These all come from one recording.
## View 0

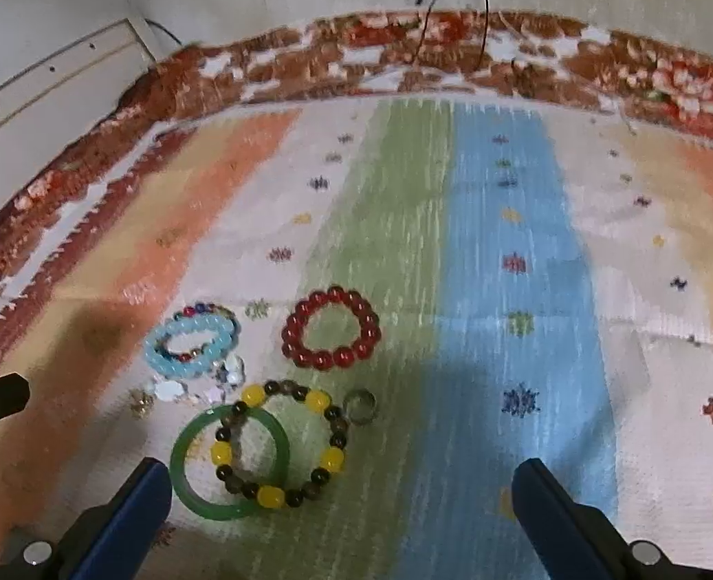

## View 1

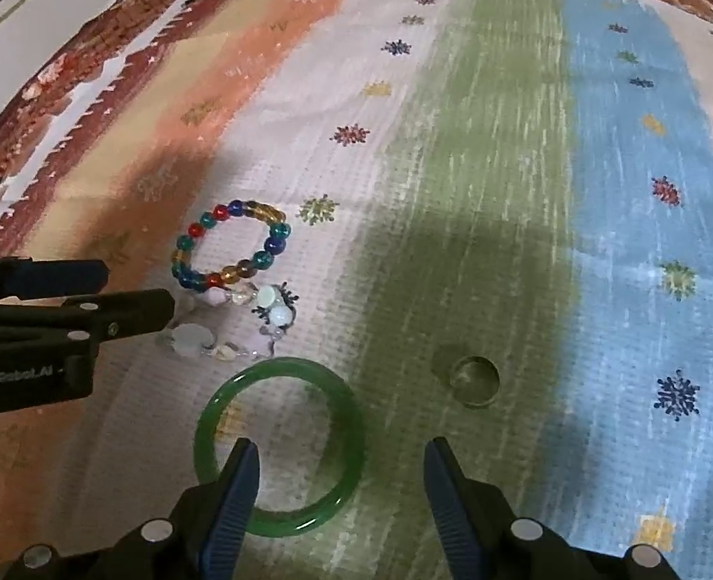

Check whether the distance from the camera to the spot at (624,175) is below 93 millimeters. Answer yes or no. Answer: no
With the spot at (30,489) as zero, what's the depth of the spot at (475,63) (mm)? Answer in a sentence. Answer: The additional distance from the camera to the spot at (475,63), beyond the spot at (30,489), is 112 millimeters.
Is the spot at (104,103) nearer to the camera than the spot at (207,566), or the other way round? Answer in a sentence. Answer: In this photo, of the spot at (207,566) and the spot at (104,103), the one closer to the camera is the spot at (207,566).
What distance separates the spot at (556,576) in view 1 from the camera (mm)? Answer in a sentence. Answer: The photo places the spot at (556,576) in view 1 at a depth of 54 millimeters.
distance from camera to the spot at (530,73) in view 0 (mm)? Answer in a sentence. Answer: The distance between the camera and the spot at (530,73) in view 0 comes out to 638 millimeters.
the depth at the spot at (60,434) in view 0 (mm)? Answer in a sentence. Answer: The camera sees the spot at (60,434) in view 0 at a depth of 240 millimeters.
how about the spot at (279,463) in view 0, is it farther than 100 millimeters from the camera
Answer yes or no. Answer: yes
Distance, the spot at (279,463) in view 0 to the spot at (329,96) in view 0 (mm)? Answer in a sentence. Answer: A string stretched from the spot at (279,463) in view 0 to the spot at (329,96) in view 0 would measure 581 millimeters.
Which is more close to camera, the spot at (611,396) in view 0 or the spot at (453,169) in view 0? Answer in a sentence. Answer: Comparing how far the spot at (611,396) in view 0 and the spot at (453,169) in view 0 are from the camera, the nearer is the spot at (611,396) in view 0.
